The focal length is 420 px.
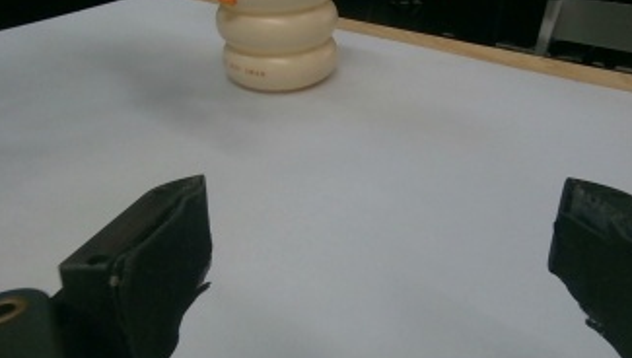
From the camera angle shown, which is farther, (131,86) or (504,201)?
(131,86)

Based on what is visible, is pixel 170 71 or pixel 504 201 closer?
pixel 504 201

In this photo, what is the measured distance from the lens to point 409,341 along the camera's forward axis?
0.174 m

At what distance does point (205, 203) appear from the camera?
0.090 m

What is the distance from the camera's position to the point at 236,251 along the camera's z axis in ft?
0.717

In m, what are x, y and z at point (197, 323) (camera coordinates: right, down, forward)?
(-0.051, 0.063, 0.186)

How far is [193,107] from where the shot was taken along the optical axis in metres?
0.347

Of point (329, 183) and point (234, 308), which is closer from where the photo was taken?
point (234, 308)

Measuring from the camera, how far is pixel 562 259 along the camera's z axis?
0.086 metres

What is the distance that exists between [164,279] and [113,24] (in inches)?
21.68

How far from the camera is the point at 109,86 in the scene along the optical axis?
0.387 metres

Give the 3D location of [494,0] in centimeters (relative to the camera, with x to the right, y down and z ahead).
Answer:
(68.3, -68.0, 156.9)

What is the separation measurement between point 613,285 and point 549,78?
354 millimetres

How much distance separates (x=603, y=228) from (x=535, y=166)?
0.689ft

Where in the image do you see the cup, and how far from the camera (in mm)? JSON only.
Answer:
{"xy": [279, 16], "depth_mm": 323}

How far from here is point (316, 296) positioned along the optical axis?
0.194 m

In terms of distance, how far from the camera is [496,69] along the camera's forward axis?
0.389 meters
